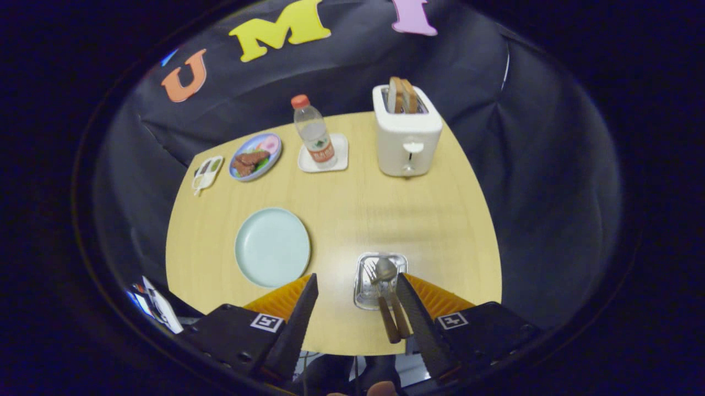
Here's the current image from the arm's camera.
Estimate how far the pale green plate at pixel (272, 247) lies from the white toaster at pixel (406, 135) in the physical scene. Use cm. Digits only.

38.0

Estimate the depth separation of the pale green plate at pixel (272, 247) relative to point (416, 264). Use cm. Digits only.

4.7

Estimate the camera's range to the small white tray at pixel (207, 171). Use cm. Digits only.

49.8

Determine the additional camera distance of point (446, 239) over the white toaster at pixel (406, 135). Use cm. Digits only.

4.8

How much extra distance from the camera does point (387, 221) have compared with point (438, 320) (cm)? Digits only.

30.2

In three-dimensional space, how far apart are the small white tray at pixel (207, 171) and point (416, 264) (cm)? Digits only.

78.1

